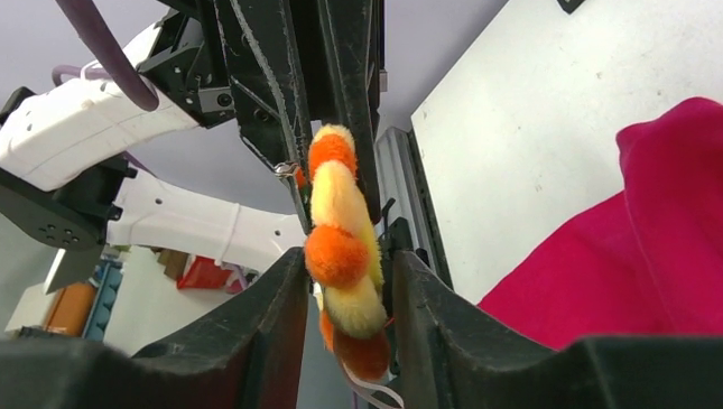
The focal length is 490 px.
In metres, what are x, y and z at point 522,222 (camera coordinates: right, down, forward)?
(0.158, 0.017, 0.478)

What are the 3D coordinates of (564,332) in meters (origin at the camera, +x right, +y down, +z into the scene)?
(0.163, 0.103, 0.392)

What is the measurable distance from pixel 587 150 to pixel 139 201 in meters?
0.42

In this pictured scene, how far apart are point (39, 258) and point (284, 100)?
295.9 cm

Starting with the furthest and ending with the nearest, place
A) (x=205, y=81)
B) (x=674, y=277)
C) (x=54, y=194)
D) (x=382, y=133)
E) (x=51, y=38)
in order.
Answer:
(x=382, y=133) → (x=51, y=38) → (x=54, y=194) → (x=205, y=81) → (x=674, y=277)

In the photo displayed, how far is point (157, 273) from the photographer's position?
9.014 feet

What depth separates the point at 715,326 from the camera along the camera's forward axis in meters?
0.22

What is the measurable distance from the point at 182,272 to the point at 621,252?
8.979 feet

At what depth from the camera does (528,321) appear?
1.398 feet

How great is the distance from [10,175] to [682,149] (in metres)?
0.47

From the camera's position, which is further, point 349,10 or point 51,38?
point 51,38

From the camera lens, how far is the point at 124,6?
608 mm

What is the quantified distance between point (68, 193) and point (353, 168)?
1.297ft

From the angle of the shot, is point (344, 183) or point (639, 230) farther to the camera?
point (639, 230)

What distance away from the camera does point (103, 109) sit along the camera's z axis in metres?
0.34

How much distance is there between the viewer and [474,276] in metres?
0.51

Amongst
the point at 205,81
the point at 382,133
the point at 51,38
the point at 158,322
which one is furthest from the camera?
the point at 158,322

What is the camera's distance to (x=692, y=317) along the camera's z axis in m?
0.23

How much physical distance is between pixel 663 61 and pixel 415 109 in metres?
0.41

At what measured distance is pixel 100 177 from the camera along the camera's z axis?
1.464ft

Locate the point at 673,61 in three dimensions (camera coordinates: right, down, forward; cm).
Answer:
(25.5, -11.8, 39.3)

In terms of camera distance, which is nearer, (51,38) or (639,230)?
(639,230)

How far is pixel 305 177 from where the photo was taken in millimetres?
149
